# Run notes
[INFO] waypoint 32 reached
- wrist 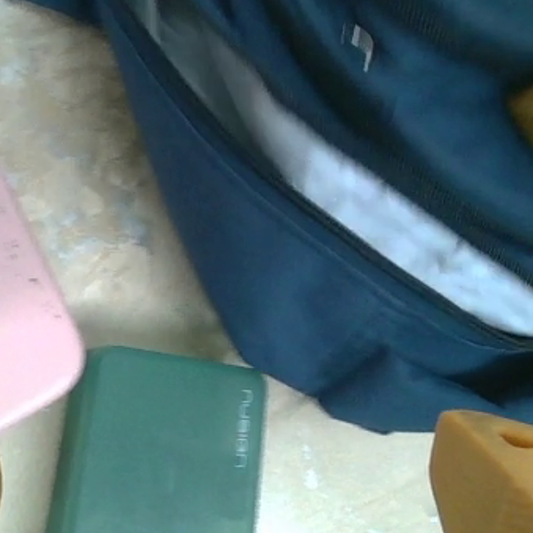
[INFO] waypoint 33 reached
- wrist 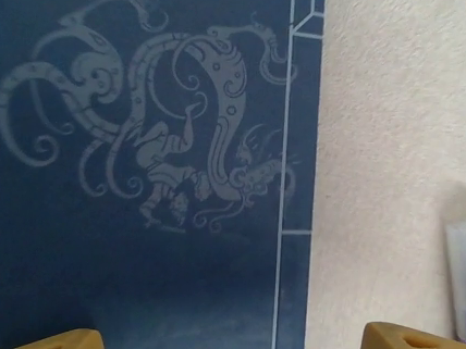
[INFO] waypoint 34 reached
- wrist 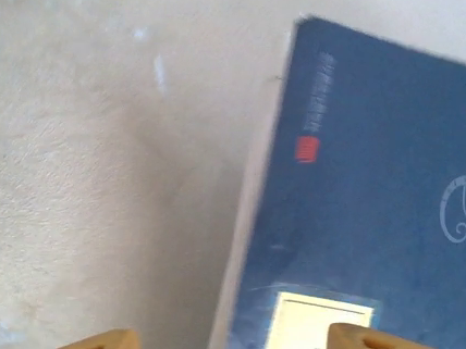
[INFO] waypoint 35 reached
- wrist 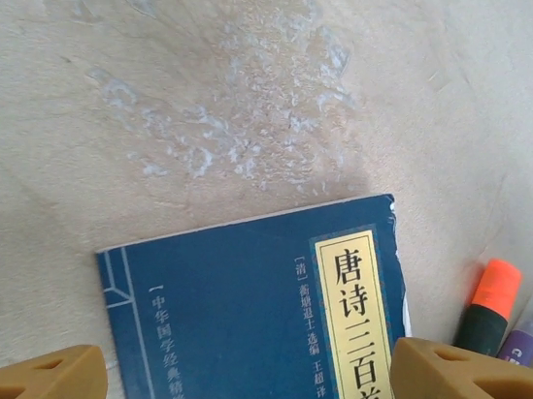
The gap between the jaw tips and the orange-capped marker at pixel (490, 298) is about 19.6 cm.
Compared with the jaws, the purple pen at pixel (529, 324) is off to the right.
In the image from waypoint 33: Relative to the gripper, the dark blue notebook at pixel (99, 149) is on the left.
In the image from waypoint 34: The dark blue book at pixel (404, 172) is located 7.3 cm from the end effector's fingertips.
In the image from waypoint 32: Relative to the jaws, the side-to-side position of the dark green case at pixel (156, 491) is 1.7 cm to the left.
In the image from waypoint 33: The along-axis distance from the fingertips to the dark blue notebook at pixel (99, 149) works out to 1.6 cm.
